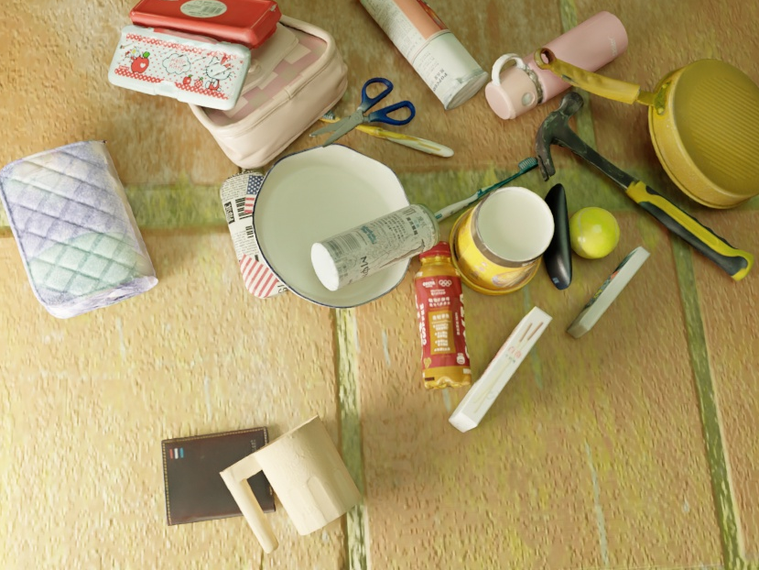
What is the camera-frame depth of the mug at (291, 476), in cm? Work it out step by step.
Edges: (241, 513), (341, 456)
Physical size parallel to the image plane ≈ 12.7 cm
Size in the image = √((341 - 241)² + (513 - 456)²) = 115 px
Focal length ≈ 840 px
Distance from the camera = focal length × physical size / size in the image = 840 × 12.7 / 115 = 92.8 cm
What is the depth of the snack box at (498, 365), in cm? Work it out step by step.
Edges: (544, 311), (457, 429)
Physical size parallel to the image plane ≈ 17.1 cm
Size in the image = √((544 - 457)² + (429 - 311)²) = 147 px
Distance from the camera = focal length × physical size / size in the image = 840 × 17.1 / 147 = 97.7 cm
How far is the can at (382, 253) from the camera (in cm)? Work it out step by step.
Edges: (314, 271), (436, 218)
Physical size parallel to the image plane ≈ 15.4 cm
Size in the image = √((436 - 314)² + (271 - 218)²) = 133 px
Distance from the camera = focal length × physical size / size in the image = 840 × 15.4 / 133 = 97.3 cm
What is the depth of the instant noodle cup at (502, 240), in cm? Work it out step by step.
Edges: (501, 187), (501, 294)
Physical size parallel to the image plane ≈ 13.0 cm
Size in the image = 294 - 187 = 107 px
Distance from the camera = focal length × physical size / size in the image = 840 × 13.0 / 107 = 102.1 cm
